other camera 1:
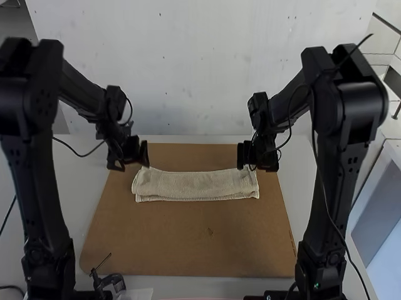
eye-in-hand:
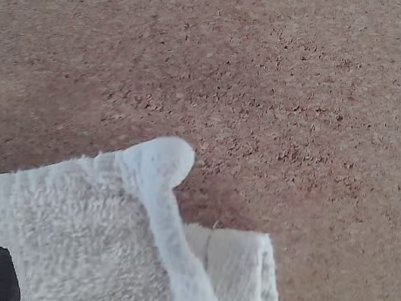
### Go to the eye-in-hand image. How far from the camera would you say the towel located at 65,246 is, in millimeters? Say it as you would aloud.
one hundred thirty-six millimetres

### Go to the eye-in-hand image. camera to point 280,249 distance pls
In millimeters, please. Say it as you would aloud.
one hundred forty-six millimetres

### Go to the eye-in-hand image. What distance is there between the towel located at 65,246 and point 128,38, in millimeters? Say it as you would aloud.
sixty-six millimetres

